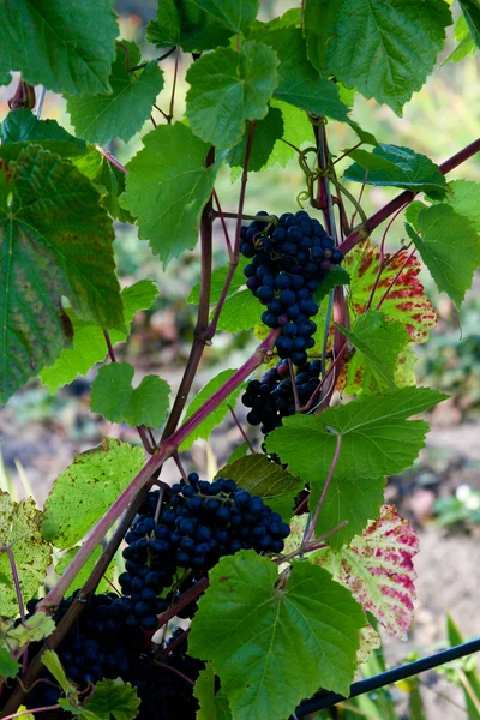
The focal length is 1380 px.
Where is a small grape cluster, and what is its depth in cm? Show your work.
Location: (195, 534)
Endpoints: (119, 579), (263, 502)
Size in pixels = √((263 − 119)² + (579 − 502)²) = 163 px
Actual size ≈ 13.9 cm
Distance from the camera = focal length × actual size / size in pixels = 1380 × 13.9 / 163 = 117.7 cm
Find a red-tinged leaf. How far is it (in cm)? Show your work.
Location: (379, 569)
Endpoints: (371, 522), (394, 634)
Size in pixels = √((394 − 371)² + (634 − 522)²) = 114 px
Actual size ≈ 11.1 cm
Distance from the camera = focal length × actual size / size in pixels = 1380 × 11.1 / 114 = 134.4 cm
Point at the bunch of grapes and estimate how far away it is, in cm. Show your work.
Location: (288, 275)
Endpoints: (283, 214), (295, 364)
Size in pixels = √((295 − 283)² + (364 − 214)²) = 150 px
Actual size ≈ 13.3 cm
Distance from the camera = focal length × actual size / size in pixels = 1380 × 13.3 / 150 = 122.4 cm
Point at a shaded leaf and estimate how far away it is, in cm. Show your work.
Location: (270, 631)
Endpoints: (198, 607), (354, 663)
Size in pixels = √((354 − 198)² + (663 − 607)²) = 166 px
Actual size ≈ 13.6 cm
Distance from the camera = focal length × actual size / size in pixels = 1380 × 13.6 / 166 = 113.1 cm
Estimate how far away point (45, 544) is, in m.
1.269
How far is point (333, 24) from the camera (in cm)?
121.8
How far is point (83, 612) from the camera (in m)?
1.190
